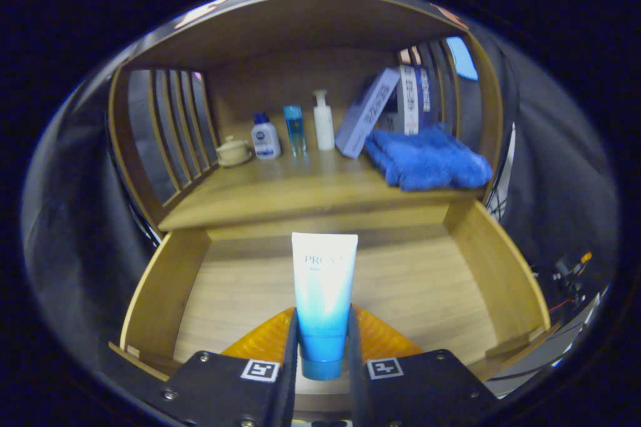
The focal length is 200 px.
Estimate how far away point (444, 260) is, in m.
0.308
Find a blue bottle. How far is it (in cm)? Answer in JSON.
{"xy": [294, 130], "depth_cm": 41.4}
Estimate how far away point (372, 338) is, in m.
0.096
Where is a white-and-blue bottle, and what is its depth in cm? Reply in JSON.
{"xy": [265, 137], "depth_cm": 40.2}
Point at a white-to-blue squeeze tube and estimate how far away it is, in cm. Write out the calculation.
Location: (323, 287)
Endpoints: (295, 306), (350, 307)
Apparent span = √((350 − 295)² + (307 − 306)²) = 55 px
Actual span ≈ 3.5 cm
Distance = focal length × actual span ÷ apparent span = 200 × 3.5 ÷ 55 = 12.7 cm
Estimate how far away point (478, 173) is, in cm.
21.0
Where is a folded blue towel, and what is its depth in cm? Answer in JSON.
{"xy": [429, 159], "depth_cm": 22.4}
